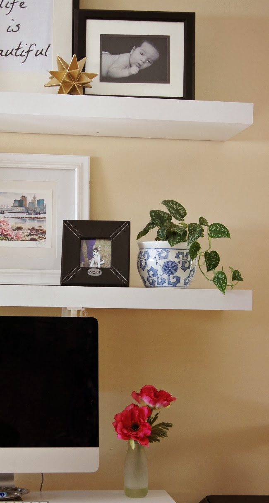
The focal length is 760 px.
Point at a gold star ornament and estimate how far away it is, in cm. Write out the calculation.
Pixel: (70, 77)
Opposite edges: (49, 78), (97, 74)
Span in pixels = √((97 - 49)² + (78 - 74)²) = 48 px
Real span ≈ 11.7 cm
Distance = focal length × real span / span in pixels = 760 × 11.7 / 48 = 185.2 cm
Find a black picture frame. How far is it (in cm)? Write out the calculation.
Pixel: (158, 31)
Opposite edges: (74, 33), (194, 65)
Span in pixels = √((194 - 74)² + (65 - 33)²) = 124 px
Real span ≈ 31.8 cm
Distance = focal length × real span / span in pixels = 760 × 31.8 / 124 = 194.9 cm
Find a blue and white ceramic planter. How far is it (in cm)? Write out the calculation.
Pixel: (165, 264)
Opposite edges: (137, 256), (194, 272)
Span in pixels = √((194 - 137)² + (272 - 256)²) = 59 px
Real span ≈ 14.3 cm
Distance = focal length × real span / span in pixels = 760 × 14.3 / 59 = 184.2 cm
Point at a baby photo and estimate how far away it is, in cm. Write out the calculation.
Pixel: (134, 58)
Opposite edges: (100, 57), (168, 60)
Span in pixels = √((168 - 100)² + (60 - 57)²) = 68 px
Real span ≈ 17.6 cm
Distance = focal length × real span / span in pixels = 760 × 17.6 / 68 = 196.7 cm
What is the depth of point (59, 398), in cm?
177.6
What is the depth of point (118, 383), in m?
1.986
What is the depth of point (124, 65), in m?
1.963
